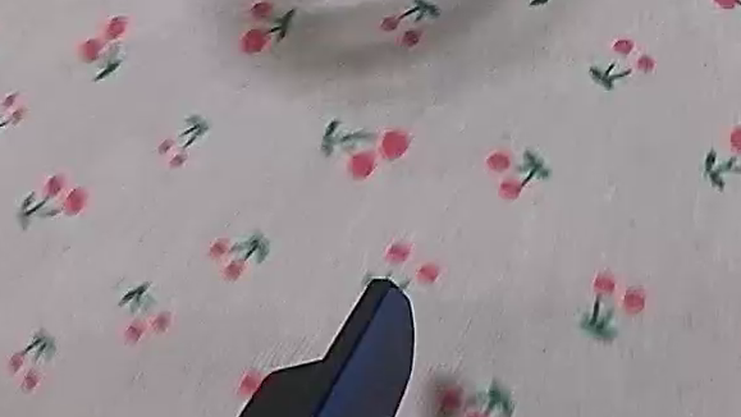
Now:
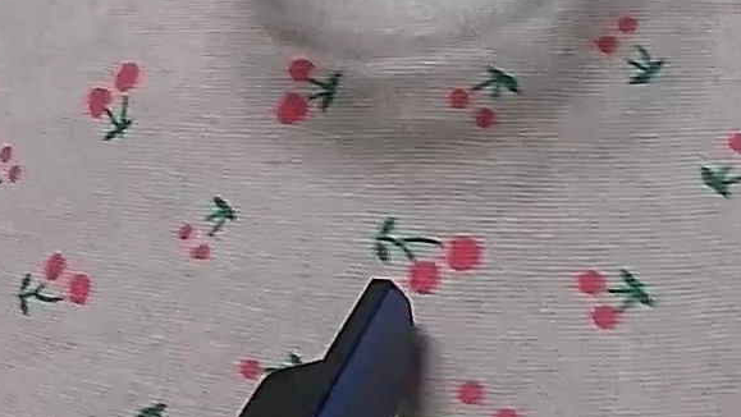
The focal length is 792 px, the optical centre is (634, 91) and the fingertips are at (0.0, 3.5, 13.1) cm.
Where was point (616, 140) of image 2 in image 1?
[518, 47]
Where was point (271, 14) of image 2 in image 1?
out of view
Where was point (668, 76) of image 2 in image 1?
out of view
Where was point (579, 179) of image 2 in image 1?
[488, 79]
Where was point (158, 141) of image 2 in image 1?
[142, 74]
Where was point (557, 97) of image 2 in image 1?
[470, 17]
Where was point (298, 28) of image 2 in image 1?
out of view
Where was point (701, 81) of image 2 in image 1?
out of view
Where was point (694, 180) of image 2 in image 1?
[583, 77]
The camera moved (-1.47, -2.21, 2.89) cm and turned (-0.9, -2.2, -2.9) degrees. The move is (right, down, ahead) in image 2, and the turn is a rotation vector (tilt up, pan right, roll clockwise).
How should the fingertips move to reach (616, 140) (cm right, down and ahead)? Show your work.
Match in image 1: (518, 47)
Lens distortion: small
With the camera's turn undone = (518, 47) rotated by (0.9, 2.2, 2.9) degrees = (551, 30)
Shift in y = 30 - 140 = -110 px
Pixels from centre = 30 - 91 = -61 px
Depth = (focal length * move down - pixels from centre * move ahead) / shift = (792 * (-2.21) - (-61) * 2.89) / (-110) = (-1750.32 - (-176.29)) / (-110) = -1574.03 / (-110) = 14.3 cm
Right of the camera = (x - centre x) * depth / focal length = (616 - 634) * 14.3 / 792 = -0.3 cm
Down from the camera = (y - centre y) * depth / focal length = (140 - 91) * 14.3 / 792 = 0.9 cm
Offset = (right, down, depth) - fingertips = (-0.3, 0.9, 14.3) - (0.0, 3.5, 13.1) = (-0.3, -2.6, 1.2) cm
Is that point where the fingertips would close? no
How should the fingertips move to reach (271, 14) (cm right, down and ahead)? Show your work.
Match in image 1: out of view, so can't triangulate
Depth ~ 15.4 cm
Right of the camera ~ -7.6 cm
Down from the camera ~ -1.6 cm
Offset = (right, down, depth) - fingertips = (-7.6, -1.6, 15.4) - (0.0, 3.5, 13.1) = (-7.6, -5.1, 2.3) cm
Is that point where the fingertips would close? no
